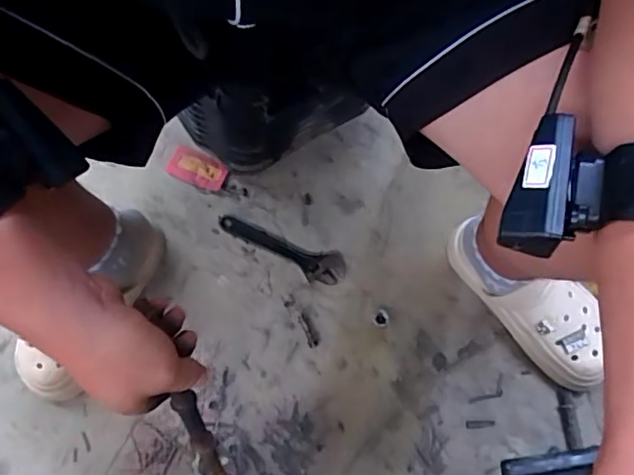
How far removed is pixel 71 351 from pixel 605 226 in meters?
0.301

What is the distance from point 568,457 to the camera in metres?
0.558

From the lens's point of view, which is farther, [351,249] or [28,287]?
[351,249]

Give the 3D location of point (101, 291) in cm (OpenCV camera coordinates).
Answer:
(-13.7, 3.4, 35.3)

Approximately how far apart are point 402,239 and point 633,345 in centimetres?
60.4

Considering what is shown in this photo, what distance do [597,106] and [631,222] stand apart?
0.074 m

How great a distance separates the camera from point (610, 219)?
10.32 inches

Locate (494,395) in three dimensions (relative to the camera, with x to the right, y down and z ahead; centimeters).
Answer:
(24.8, 22.1, 77.8)

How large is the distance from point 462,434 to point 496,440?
4.6cm

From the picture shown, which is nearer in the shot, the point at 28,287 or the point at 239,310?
the point at 28,287

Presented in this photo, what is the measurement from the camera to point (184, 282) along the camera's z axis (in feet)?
2.625

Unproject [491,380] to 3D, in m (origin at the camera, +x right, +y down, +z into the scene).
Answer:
(0.246, 0.201, 0.783)

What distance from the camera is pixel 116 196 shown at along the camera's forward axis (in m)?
0.808

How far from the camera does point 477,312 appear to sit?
81.0cm

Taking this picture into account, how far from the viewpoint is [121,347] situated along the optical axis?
1.118ft

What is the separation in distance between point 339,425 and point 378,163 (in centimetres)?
39.2

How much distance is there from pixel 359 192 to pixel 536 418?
40.8cm

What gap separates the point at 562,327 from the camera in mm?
724

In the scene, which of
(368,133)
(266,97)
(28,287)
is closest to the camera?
(28,287)

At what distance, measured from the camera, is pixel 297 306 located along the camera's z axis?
0.800m

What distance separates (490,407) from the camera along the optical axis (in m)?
0.771

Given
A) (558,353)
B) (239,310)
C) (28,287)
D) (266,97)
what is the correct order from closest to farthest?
(28,287) → (266,97) → (558,353) → (239,310)
